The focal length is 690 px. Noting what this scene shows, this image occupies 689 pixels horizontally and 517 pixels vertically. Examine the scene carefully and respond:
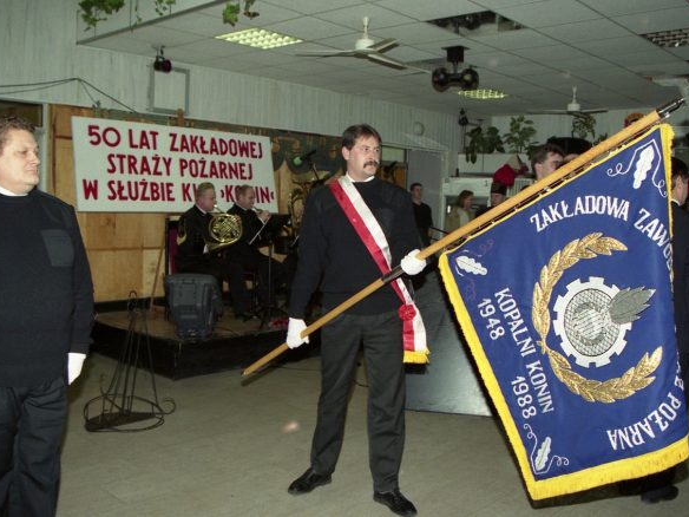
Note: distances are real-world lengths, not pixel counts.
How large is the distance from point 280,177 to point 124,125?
267cm

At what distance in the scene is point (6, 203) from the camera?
2.44 m

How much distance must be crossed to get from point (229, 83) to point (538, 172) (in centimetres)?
675

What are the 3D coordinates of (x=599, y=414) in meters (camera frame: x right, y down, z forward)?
(0.84, 0.52, 2.27)

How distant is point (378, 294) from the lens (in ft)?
10.6

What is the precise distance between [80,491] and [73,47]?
596cm

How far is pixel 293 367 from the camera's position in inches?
246

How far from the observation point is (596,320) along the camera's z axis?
227 centimetres

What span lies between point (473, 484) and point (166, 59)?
684cm

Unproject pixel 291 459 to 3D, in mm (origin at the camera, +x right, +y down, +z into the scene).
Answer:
(-302, 1156, 3976)

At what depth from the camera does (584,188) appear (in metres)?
2.29

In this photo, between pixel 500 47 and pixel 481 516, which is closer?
pixel 481 516

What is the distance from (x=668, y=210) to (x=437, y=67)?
6876 millimetres

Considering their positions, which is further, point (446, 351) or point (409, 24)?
point (409, 24)

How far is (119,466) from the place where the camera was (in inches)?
150

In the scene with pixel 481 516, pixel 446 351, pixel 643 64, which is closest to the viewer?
pixel 481 516

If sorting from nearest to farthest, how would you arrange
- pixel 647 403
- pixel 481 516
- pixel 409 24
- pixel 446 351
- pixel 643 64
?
pixel 647 403 < pixel 481 516 < pixel 446 351 < pixel 409 24 < pixel 643 64

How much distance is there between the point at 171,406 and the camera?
4.97m

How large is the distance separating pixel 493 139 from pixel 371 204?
33.7ft

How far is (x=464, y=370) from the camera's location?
4.75 meters

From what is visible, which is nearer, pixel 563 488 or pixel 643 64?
pixel 563 488

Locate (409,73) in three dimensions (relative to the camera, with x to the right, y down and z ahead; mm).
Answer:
(888, -2503, 9359)

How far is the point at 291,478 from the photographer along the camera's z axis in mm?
3693
